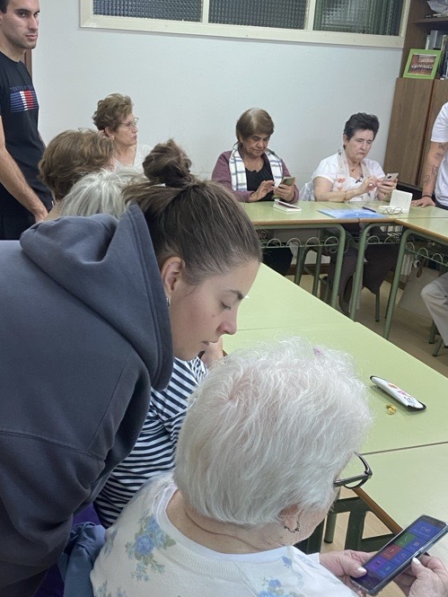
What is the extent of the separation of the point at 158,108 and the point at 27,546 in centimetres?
445

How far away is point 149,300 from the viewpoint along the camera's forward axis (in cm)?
78

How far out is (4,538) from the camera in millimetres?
761

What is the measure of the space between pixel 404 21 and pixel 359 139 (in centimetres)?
160

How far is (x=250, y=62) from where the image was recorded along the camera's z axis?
500cm

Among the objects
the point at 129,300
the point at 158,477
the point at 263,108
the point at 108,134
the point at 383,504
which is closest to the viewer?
the point at 129,300

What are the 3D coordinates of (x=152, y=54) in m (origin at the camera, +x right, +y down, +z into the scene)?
(-0.51, -1.70, 4.73)

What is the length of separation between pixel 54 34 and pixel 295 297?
2.96 m

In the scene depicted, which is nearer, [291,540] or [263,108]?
[291,540]

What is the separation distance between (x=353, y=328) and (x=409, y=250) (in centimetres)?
192

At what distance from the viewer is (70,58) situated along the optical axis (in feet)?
15.0

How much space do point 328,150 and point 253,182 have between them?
1.42 meters

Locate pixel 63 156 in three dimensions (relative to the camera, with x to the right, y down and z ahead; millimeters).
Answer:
(-487, -427, 2009)

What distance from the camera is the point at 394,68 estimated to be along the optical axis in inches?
213

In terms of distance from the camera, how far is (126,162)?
135 inches

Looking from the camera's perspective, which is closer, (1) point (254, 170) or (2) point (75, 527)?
(2) point (75, 527)

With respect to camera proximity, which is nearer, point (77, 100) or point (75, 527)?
point (75, 527)

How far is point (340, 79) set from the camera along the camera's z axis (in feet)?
17.3

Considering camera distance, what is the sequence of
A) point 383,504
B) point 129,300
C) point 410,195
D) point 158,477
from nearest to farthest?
point 129,300
point 158,477
point 383,504
point 410,195

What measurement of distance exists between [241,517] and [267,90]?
186 inches

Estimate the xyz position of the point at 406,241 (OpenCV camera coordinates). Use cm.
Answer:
(107, -33, 400)

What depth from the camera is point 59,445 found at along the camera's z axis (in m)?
0.72

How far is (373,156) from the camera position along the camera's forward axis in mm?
5630
